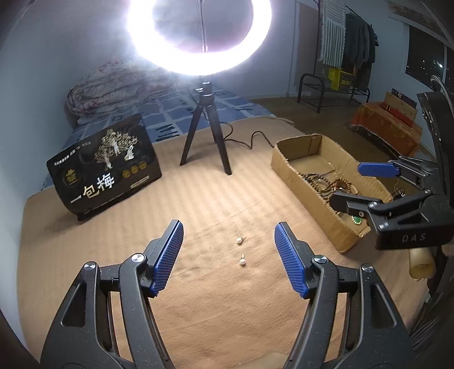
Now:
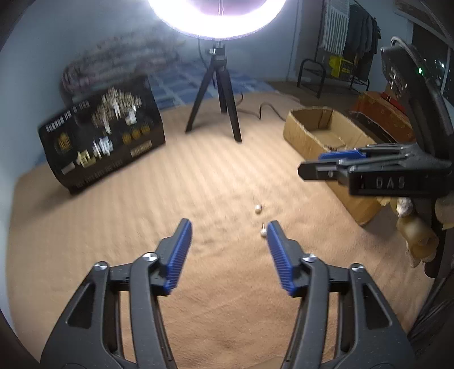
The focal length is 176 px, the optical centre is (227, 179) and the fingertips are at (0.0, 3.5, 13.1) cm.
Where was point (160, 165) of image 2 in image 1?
[157, 198]
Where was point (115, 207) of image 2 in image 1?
[118, 235]
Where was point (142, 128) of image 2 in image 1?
[139, 163]
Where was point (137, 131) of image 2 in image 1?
[135, 166]
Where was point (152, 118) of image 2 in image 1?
[148, 154]
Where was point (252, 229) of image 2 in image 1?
[233, 258]
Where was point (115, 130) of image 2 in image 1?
[115, 166]
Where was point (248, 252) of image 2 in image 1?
[228, 278]
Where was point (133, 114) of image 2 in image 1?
[131, 151]
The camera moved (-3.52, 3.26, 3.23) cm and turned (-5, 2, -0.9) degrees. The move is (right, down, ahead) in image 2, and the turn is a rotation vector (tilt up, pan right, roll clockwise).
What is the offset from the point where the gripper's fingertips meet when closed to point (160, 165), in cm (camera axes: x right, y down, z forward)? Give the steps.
Same point in image 1: (157, 198)
Lens distortion: too large to triangulate
Depth by eye ≈ 30.6 cm
Right of the camera ≈ -12.2 cm
Down from the camera ≈ -2.5 cm
Offset = (right, down, depth) - fingertips = (-12.2, -2.5, 30.6) - (0.0, 3.5, 13.1) = (-12.2, -6.0, 17.5) cm
Between the fingers? no
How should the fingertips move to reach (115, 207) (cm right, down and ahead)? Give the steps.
Same point in image 1: (118, 235)
Lens distortion: too large to triangulate
Depth by eye ≈ 23.8 cm
Right of the camera ≈ -18.0 cm
Down from the camera ≈ 4.6 cm
Offset = (right, down, depth) - fingertips = (-18.0, 4.6, 23.8) - (0.0, 3.5, 13.1) = (-18.0, 1.1, 10.7) cm
Between the fingers? no
